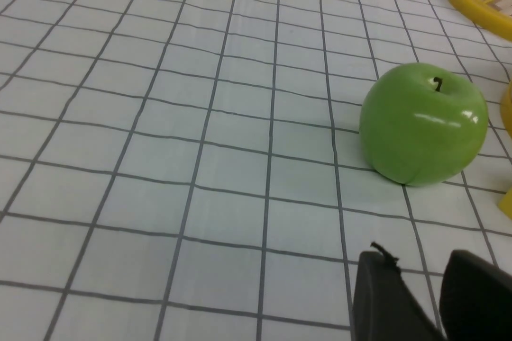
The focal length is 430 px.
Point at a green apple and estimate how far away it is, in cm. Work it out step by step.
Pixel: (424, 114)
Edges: (363, 102), (479, 149)
Size in the image = √((479 − 363)² + (149 − 102)²) = 125 px
Actual size ≈ 7.8 cm
Depth = focal length × actual size / size in the image = 430 × 7.8 / 125 = 26.8 cm
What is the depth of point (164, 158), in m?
0.28
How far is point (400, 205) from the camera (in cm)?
28.6
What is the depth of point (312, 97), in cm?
36.0
